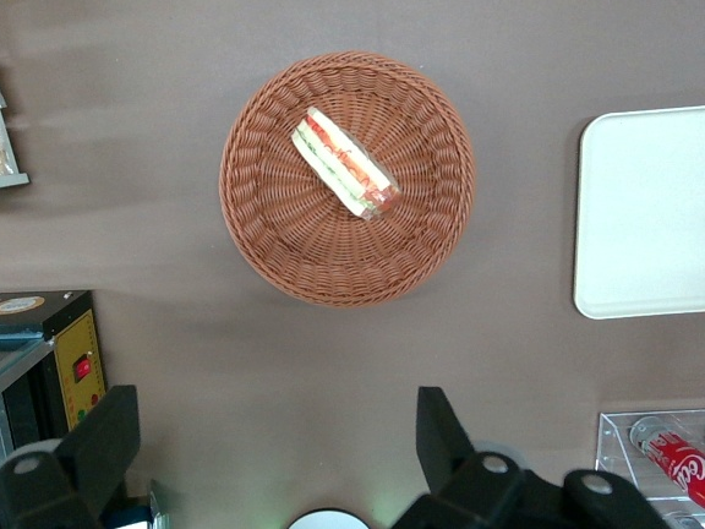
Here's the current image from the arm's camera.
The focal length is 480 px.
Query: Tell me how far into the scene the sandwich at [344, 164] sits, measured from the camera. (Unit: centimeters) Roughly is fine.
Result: 49 centimeters
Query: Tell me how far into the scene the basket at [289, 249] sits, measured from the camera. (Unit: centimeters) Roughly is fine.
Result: 61 centimeters
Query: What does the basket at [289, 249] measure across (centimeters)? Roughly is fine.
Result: 29 centimeters
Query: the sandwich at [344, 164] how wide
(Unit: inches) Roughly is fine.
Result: 2 inches
